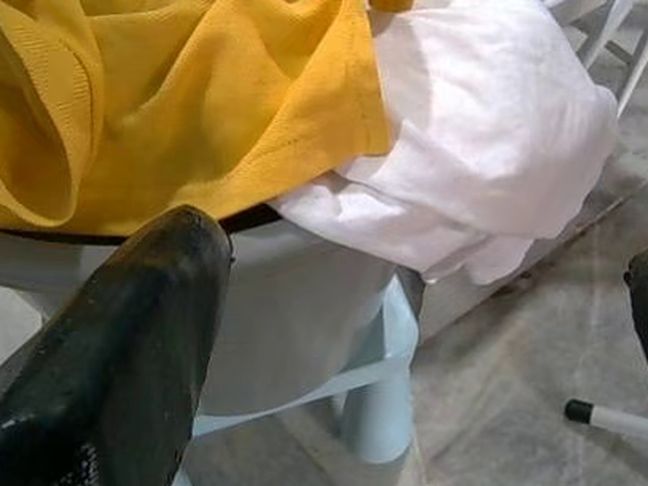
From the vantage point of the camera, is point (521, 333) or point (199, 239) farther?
point (521, 333)

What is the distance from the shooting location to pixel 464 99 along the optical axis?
9.82 inches

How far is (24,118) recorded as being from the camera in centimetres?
21.5

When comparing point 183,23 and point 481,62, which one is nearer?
point 183,23

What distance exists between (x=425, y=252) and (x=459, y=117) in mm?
55

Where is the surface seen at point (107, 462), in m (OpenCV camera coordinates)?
(-0.021, 0.022, 0.066)

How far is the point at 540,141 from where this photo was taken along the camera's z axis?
250 millimetres

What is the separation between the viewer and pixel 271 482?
767 mm

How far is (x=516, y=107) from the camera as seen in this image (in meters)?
0.252

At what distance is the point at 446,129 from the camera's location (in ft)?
0.792

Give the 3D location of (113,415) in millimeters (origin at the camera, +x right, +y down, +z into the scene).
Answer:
(-21, 17, 66)

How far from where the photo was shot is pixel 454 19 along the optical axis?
0.273 meters

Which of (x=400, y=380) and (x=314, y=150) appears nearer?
(x=314, y=150)

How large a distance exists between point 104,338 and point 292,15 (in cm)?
17.8

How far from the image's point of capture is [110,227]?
227 millimetres

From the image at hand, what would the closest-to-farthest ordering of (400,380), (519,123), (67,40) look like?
1. (67,40)
2. (519,123)
3. (400,380)

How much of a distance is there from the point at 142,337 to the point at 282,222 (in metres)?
0.153

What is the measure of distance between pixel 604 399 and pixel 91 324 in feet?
2.848

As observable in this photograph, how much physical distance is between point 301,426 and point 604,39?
0.570 metres

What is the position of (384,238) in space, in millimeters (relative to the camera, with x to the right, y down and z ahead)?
(22, -2, 228)

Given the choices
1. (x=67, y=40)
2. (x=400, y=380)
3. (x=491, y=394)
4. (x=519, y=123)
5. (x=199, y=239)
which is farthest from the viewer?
(x=491, y=394)

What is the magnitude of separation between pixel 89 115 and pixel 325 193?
8.0cm

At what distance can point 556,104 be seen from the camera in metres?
0.260
